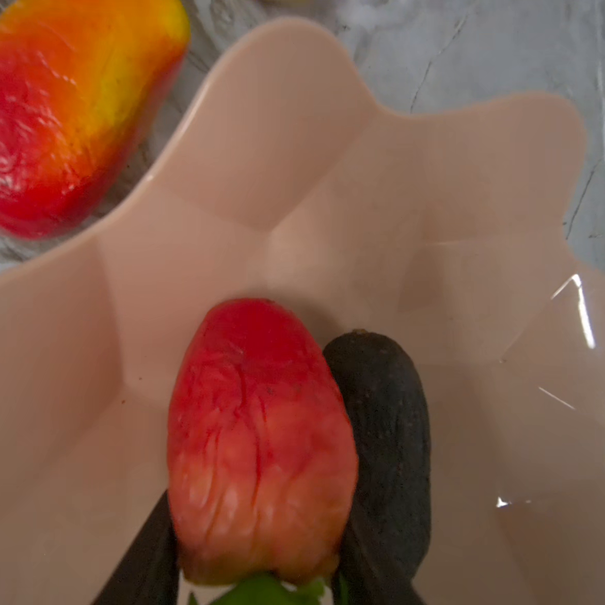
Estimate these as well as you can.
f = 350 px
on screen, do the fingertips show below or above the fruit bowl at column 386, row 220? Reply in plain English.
In the 2D image, the fingertips are below the fruit bowl at column 386, row 220.
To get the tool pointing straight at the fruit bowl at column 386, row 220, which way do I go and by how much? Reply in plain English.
Needs 5.1 cm to the right and 5.5 cm up to point at the fruit bowl at column 386, row 220.
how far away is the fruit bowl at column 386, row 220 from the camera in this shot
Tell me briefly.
That's 13.0 cm.
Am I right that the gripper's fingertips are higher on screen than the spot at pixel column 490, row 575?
Yes.
